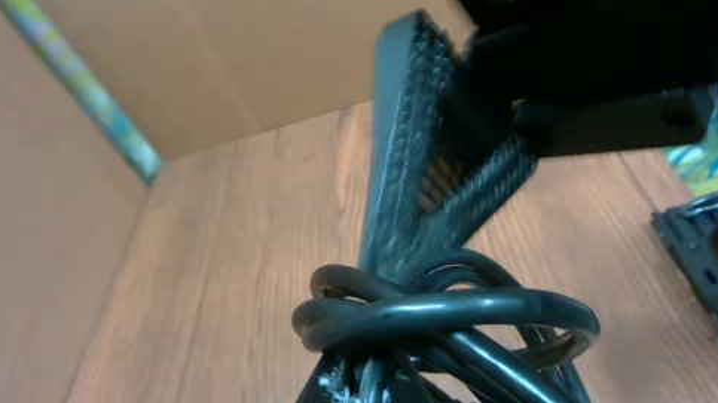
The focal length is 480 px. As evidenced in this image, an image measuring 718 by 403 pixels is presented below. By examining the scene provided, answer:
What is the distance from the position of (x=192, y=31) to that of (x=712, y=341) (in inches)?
31.07

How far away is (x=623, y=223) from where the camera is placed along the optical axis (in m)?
0.54

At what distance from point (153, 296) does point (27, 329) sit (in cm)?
15.3

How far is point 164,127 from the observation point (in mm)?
907

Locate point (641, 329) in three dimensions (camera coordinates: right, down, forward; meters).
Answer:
(0.273, 0.124, 0.456)

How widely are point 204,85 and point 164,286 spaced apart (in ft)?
1.14

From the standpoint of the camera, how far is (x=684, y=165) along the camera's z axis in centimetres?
104.4

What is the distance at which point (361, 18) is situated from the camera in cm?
76.3

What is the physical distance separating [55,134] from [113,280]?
9.26 inches

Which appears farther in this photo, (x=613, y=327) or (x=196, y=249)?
(x=196, y=249)

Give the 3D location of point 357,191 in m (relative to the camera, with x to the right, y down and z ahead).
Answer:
(-0.002, -0.016, 0.721)

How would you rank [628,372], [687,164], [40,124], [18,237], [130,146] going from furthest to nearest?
[687,164] > [130,146] > [40,124] > [18,237] > [628,372]

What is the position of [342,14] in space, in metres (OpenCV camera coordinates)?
(-0.025, -0.294, 0.756)

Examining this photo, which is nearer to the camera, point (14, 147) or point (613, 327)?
point (613, 327)

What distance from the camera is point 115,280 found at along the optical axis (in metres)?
0.76

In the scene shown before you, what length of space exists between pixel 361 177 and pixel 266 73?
0.846ft

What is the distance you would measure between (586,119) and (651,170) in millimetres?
522

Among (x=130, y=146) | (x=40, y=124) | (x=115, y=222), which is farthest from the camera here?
(x=130, y=146)

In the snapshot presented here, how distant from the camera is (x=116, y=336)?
67.7 cm

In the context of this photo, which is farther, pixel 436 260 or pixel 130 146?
pixel 130 146

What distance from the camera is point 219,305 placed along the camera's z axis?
25.86 inches

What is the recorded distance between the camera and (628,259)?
1.668 ft

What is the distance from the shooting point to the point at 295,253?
67.6 centimetres
